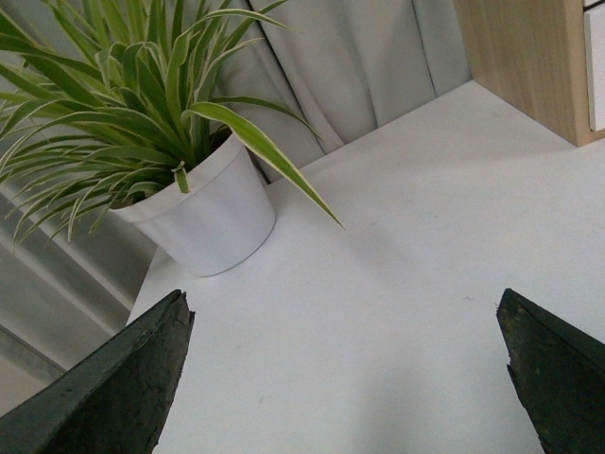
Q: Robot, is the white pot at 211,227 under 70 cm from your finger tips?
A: Yes
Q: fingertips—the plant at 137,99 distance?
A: About 0.302 m
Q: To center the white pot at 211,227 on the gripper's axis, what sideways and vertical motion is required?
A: Left: 0.111 m / down: 0.139 m
